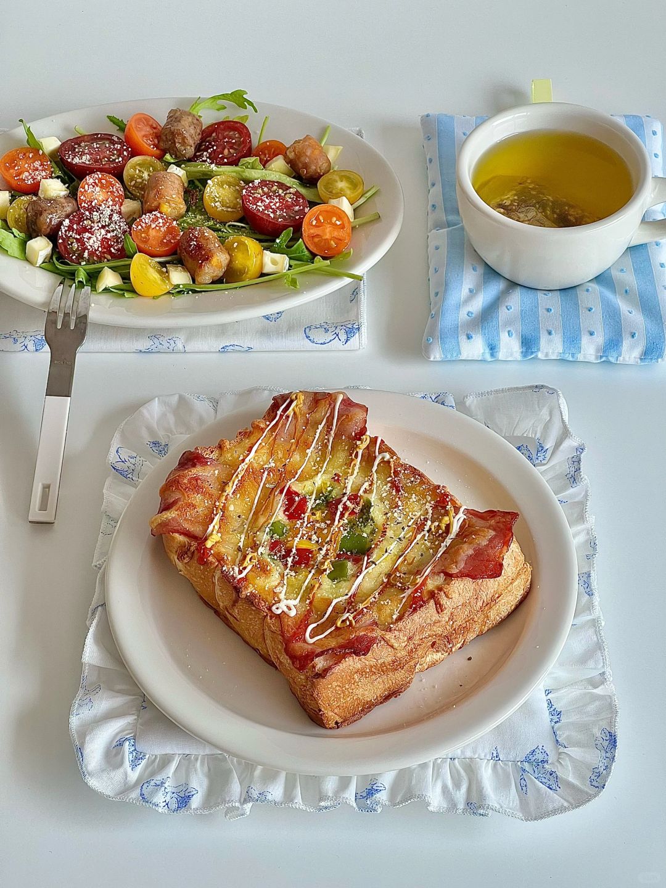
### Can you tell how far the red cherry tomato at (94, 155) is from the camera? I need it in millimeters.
About 855 mm.

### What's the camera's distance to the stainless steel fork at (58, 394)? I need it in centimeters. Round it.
About 74 cm.

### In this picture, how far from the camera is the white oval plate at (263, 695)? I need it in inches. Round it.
About 25 in.

